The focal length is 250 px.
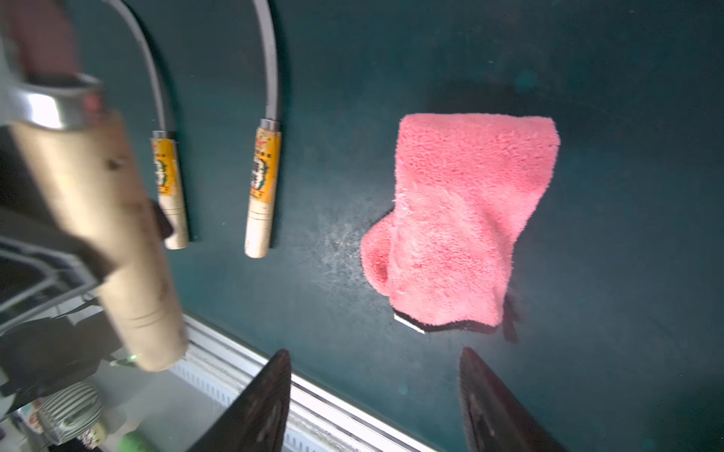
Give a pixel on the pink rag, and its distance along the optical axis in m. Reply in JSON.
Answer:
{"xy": [462, 219], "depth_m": 0.150}

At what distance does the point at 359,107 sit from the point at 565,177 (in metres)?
0.164

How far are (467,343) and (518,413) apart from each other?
0.188 m

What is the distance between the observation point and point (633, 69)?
15.4 centimetres

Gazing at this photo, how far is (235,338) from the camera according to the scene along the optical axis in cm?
36.0

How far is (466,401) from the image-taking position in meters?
0.087

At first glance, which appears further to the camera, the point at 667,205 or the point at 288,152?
the point at 288,152

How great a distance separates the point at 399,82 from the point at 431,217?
114 mm

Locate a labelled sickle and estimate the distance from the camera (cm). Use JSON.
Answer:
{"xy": [263, 176], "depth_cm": 24.7}

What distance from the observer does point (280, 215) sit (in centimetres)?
27.8

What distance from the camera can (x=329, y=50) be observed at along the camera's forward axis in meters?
0.217

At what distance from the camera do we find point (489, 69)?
0.180 m

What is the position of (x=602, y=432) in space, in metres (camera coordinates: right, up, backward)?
(0.191, -0.162, -0.208)

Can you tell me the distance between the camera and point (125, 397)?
549 mm

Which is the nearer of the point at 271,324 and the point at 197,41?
the point at 197,41

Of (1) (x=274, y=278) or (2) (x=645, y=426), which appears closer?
(2) (x=645, y=426)

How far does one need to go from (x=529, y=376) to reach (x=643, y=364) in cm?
7.6

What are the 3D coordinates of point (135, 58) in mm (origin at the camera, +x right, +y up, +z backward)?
(-278, 181, -303)

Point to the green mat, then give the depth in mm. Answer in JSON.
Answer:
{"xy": [627, 156], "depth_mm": 164}

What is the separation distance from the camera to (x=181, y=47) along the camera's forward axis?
275 mm
